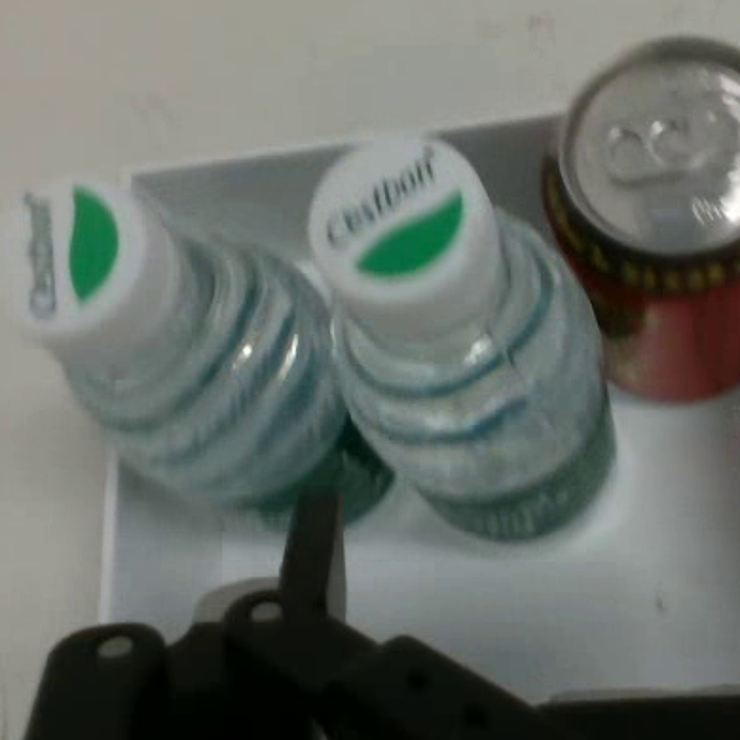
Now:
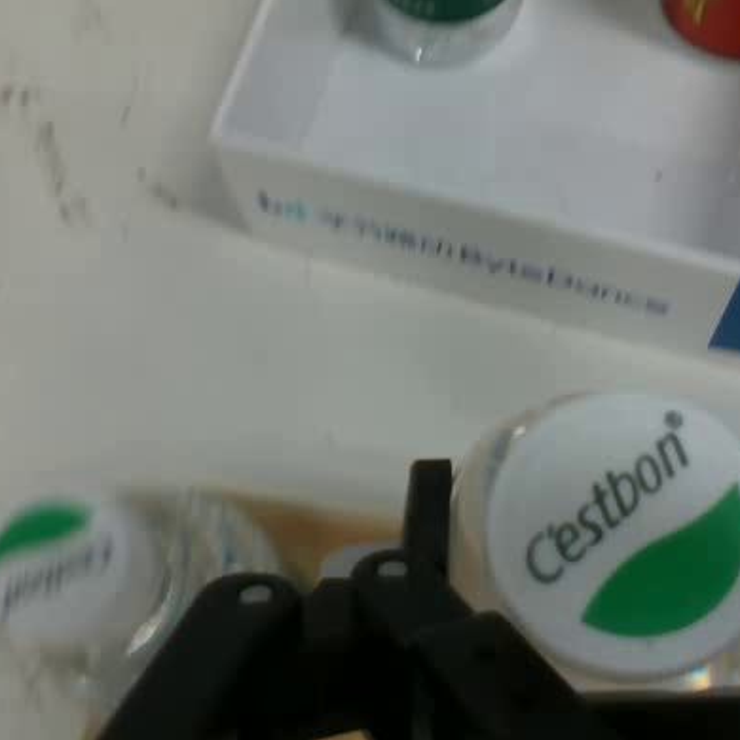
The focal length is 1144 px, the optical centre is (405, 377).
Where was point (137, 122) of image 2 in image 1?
[22, 733]
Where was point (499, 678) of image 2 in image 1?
on the gripper
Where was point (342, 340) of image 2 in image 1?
out of view
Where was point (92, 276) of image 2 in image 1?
out of view
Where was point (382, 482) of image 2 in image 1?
out of view
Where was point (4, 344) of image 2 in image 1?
out of view
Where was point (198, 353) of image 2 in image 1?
out of view
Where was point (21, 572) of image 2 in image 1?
out of view
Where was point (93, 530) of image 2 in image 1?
out of view
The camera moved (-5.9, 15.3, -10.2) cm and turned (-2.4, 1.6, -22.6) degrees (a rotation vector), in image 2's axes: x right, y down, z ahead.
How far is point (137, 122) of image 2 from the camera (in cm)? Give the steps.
Match in image 1: (22, 733)
Lens distortion: small
With the camera's turn undone = (22, 733) rotated by (2.4, -1.6, 22.6) degrees = (-108, 506)
Parallax in y = 506 − 122 = 384 px
Pixels from centre = 506 − 377 = 129 px
Depth = (focal length × move down − pixels from centre × move ahead) / parallax = (1144 × 15.3 − 129 × (-10.2)) / 384 = (17503.2 − (-1315.8)) / 384 = 18819 / 384 = 49.0 cm
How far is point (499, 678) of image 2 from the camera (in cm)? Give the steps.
Match in image 1: it moves with the camera, so can't triangulate
Depth ≈ 10.9 cm
